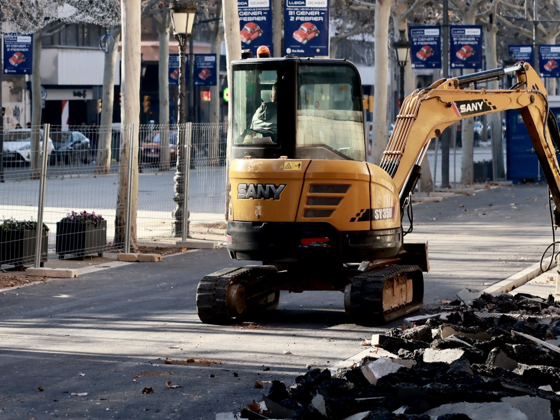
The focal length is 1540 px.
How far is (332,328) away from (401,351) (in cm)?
249

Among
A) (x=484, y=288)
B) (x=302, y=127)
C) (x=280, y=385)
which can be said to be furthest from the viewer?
(x=484, y=288)

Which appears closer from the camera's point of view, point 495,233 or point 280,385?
point 280,385

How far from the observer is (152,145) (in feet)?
98.6

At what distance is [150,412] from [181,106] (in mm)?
17399

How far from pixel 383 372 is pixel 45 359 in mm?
3194

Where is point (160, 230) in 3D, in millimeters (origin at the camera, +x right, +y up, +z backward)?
(-2301, -402, -29581)

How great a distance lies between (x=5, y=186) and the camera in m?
39.3

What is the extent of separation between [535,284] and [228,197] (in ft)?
18.2

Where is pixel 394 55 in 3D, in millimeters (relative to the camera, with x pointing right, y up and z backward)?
(5614, 7611, -75596)

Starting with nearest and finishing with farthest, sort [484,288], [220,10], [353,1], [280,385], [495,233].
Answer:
1. [280,385]
2. [484,288]
3. [495,233]
4. [353,1]
5. [220,10]

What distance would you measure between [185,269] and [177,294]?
330 centimetres

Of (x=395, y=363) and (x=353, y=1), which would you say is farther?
(x=353, y=1)

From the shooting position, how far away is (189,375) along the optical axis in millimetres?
12378

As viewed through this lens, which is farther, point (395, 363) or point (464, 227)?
point (464, 227)

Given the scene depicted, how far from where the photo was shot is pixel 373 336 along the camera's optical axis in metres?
14.9

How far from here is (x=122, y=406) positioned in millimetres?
10938

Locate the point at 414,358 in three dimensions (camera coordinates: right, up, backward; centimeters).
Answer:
(110, -121, -1277)

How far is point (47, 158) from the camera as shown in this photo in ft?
73.4

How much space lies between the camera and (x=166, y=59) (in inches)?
2397

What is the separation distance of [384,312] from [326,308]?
2.03 metres

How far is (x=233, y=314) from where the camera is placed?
15774mm

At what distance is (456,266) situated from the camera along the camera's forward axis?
22301mm
